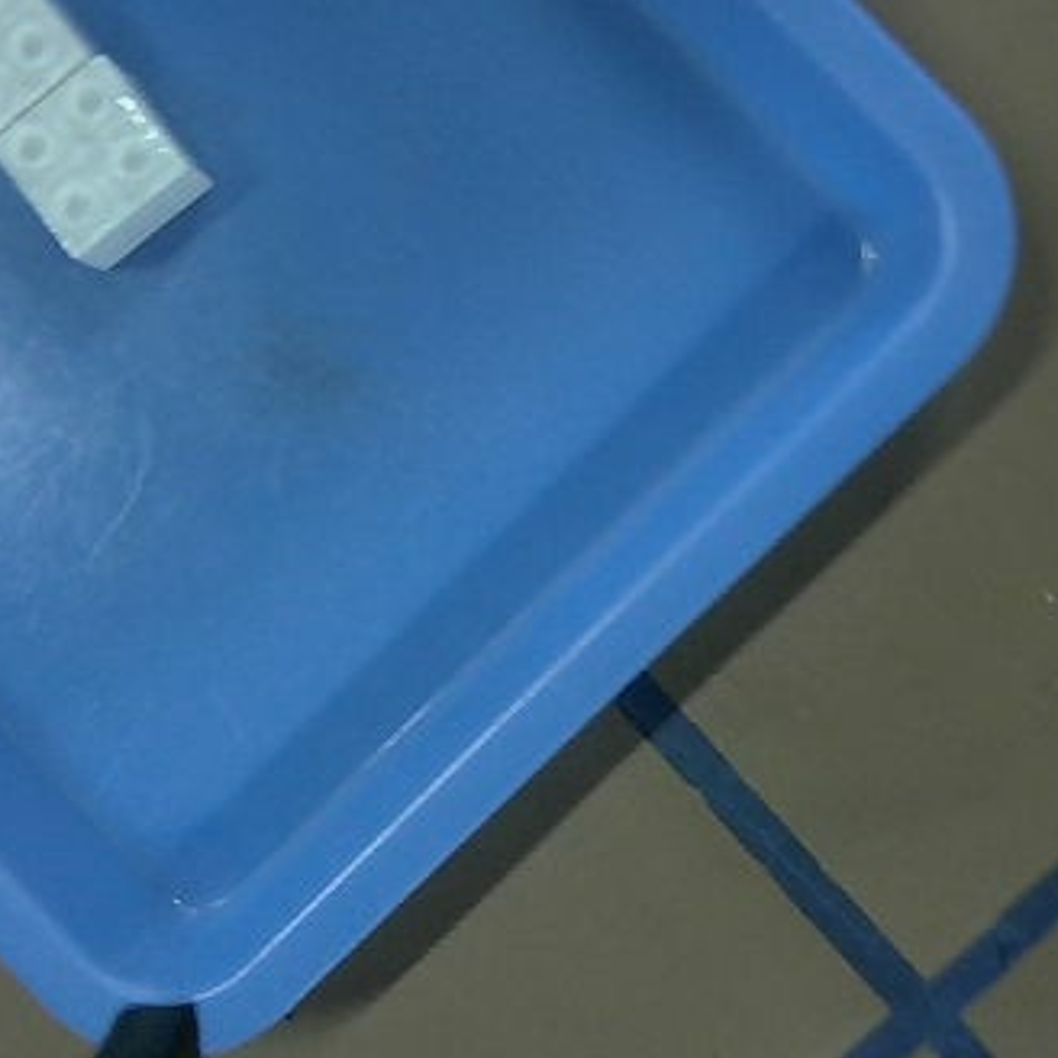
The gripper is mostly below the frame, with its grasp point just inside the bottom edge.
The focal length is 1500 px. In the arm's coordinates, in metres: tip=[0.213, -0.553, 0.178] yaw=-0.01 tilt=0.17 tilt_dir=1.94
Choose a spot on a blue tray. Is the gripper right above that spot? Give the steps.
Blue tray: at (179, 585)
Going straight down, the gripper lands at: (646, 782)
Offset right in the picture ~ -0.105 m
Offset up in the picture ~ 0.046 m
Picture right, in the arm's axes = (cos(yaw), sin(yaw)) = (cos(-0.01), sin(-0.01)) = (1.000, -0.010)
Picture up, in the arm's axes = (-sin(yaw), cos(yaw)) = (0.010, 1.000)
Move = offset right * picture right + offset up * picture up = -0.105 * (1.000, -0.010) + 0.046 * (0.010, 1.000) = (-0.105, 0.047) m
Target = tip + move = (0.213, -0.553) + (-0.105, 0.047) = (0.108, -0.506) m
Distance to move = sqrt((-0.105)**2 + 0.047**2) = 0.115 m
Lined up (within 0.02 m)? 0.115 >= 0.02, so no
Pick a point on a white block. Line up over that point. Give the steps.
White block: at (91, 153)
Going straight down, the gripper lands at: (646, 782)
Offset right in the picture ~ -0.116 m
Offset up in the picture ~ 0.141 m
Picture right, in the arm's axes = (cos(yaw), sin(yaw)) = (cos(-0.01), sin(-0.01)) = (1.000, -0.010)
Picture up, in the arm's axes = (-sin(yaw), cos(yaw)) = (0.010, 1.000)
Move = offset right * picture right + offset up * picture up = -0.116 * (1.000, -0.010) + 0.141 * (0.010, 1.000) = (-0.115, 0.142) m
Target = tip + move = (0.213, -0.553) + (-0.115, 0.142) = (0.098, -0.411) m
Distance to move = sqrt((-0.115)**2 + 0.142**2) = 0.183 m
Lined up before the move (within 0.02 m)? 0.183 >= 0.02, so no
